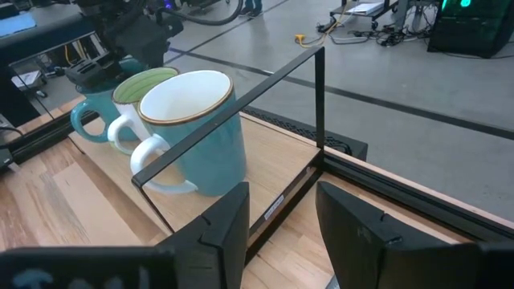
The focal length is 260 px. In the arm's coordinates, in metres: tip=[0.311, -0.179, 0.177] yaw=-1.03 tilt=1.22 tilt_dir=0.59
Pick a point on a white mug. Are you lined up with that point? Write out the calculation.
White mug: at (131, 91)
Going straight down, the gripper lands: below the image
Gap right in the image ≈ -0.183 m
Gap up in the image ≈ 0.225 m
Image right, in the arm's axes = (cos(yaw), sin(yaw)) = (cos(-1.03), sin(-1.03)) = (0.515, -0.857)
Image up, in the arm's axes = (-sin(yaw), cos(yaw)) = (0.857, 0.515)
Move = gap right × image right + gap up × image up = -0.183 × (0.515, -0.857) + 0.225 × (0.857, 0.515) = (0.099, 0.273) m
Target = tip + move = (0.311, -0.179) + (0.099, 0.273) = (0.410, 0.094) m
Length of the move = √(0.099² + 0.273²) = 0.290 m
Lined up (within 0.02 m)? 0.290 ≥ 0.02, so no
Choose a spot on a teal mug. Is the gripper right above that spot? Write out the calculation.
Teal mug: at (99, 103)
Going straight down, the gripper lands: below the image
Gap right in the image ≈ -0.255 m
Gap up in the image ≈ 0.251 m
Image right, in the arm's axes = (cos(yaw), sin(yaw)) = (cos(-1.03), sin(-1.03)) = (0.515, -0.857)
Image up, in the arm's axes = (-sin(yaw), cos(yaw)) = (0.857, 0.515)
Move = gap right × image right + gap up × image up = -0.255 × (0.515, -0.857) + 0.251 × (0.857, 0.515) = (0.084, 0.348) m
Target = tip + move = (0.311, -0.179) + (0.084, 0.348) = (0.395, 0.169) m
Length of the move = √(0.084² + 0.348²) = 0.358 m
Lined up (within 0.02 m)? 0.358 ≥ 0.02, so no
